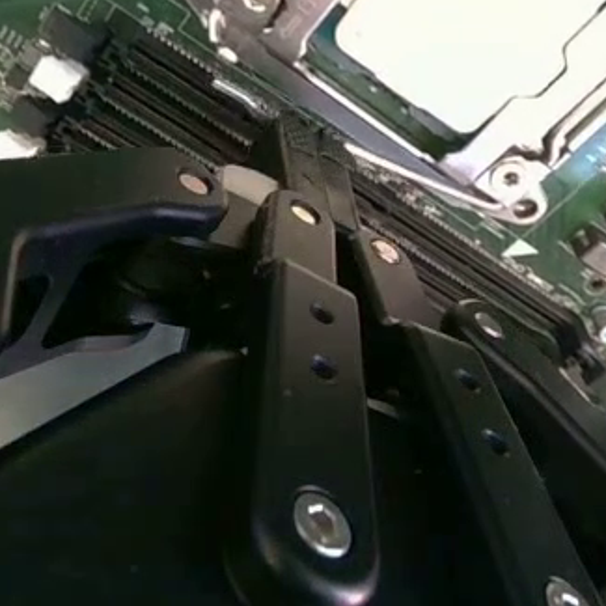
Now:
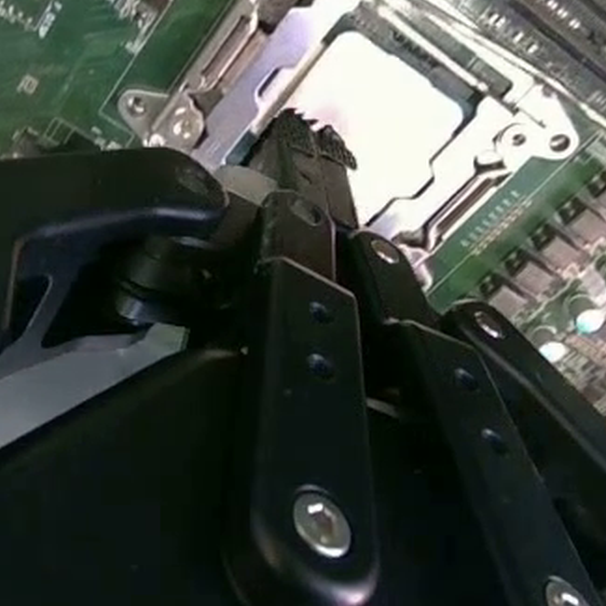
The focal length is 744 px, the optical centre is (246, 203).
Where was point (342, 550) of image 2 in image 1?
on the gripper
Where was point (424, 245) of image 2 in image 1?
[544, 158]
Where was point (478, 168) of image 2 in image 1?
out of view
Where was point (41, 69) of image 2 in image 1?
out of view
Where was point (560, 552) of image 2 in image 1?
on the gripper
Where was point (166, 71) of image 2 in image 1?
out of view
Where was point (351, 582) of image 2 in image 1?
on the gripper
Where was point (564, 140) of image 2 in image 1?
out of view
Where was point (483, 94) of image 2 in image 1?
out of view
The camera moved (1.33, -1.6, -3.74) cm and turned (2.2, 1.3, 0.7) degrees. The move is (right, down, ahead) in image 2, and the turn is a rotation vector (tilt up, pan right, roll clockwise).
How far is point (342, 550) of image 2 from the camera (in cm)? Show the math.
Match in image 1: it moves with the camera, so can't triangulate
Depth by eye ≈ 6.1 cm
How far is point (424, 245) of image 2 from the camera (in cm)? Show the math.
Match in image 1: (544, 158)
Lens distortion: small
With the camera's turn undone = (544, 158) rotated by (-2.2, -1.3, -0.7) degrees = (524, 183)
Shift in x = 524 − 424 = 100 px
Pixels from centre = 524 − 246 = 278 px
Depth = (focal length × move right − pixels from centre × move ahead) / shift = (744 × 1.33 − 278 × (-3.74)) / 100 = (989.52 − (-1039.72)) / 100 = 2029.24 / 100 = 20.3 cm
